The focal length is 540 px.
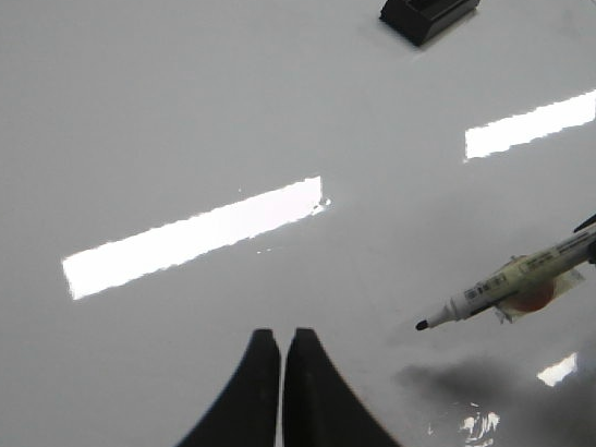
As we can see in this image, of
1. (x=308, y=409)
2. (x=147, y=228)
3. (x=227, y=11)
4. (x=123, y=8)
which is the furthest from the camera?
(x=227, y=11)

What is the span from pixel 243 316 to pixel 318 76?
0.726ft

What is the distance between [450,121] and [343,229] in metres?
0.159

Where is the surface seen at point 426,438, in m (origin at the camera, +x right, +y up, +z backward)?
(0.072, -0.121, -0.308)

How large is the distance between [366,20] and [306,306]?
300 mm

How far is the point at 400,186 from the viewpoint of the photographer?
0.401m

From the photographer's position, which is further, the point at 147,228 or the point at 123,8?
the point at 123,8

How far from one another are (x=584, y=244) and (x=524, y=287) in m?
0.036

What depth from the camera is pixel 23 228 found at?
307mm

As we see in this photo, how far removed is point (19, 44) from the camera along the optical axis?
376 millimetres

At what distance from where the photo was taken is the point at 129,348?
0.946 feet

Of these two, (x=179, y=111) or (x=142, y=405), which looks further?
(x=179, y=111)

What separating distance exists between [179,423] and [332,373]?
208mm

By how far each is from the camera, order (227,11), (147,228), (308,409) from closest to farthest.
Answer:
(308,409) < (147,228) < (227,11)

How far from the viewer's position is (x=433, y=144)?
43.4 centimetres

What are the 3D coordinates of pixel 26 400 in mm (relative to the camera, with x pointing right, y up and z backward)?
(-133, -87, -263)

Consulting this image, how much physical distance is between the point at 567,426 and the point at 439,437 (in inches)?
3.42

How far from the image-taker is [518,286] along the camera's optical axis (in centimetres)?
28.9

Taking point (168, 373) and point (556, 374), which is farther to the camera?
point (556, 374)

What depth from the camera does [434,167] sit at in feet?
1.381

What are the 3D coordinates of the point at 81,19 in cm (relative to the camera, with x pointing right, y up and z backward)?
(-16.5, 15.5, -40.5)

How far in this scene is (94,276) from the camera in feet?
0.993

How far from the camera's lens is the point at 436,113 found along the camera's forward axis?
455mm
